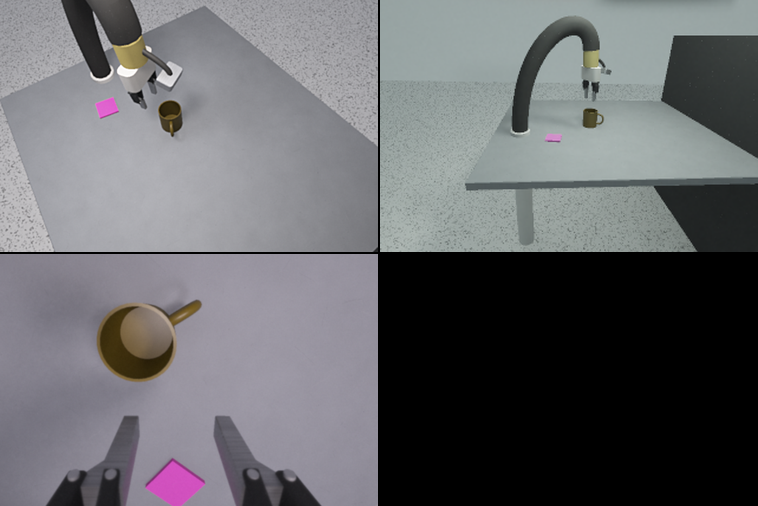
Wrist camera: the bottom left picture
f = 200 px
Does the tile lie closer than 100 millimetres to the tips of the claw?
No
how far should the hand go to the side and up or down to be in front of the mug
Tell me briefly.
It needs 41 millimetres left and 22 millimetres up.
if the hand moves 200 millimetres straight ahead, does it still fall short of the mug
No
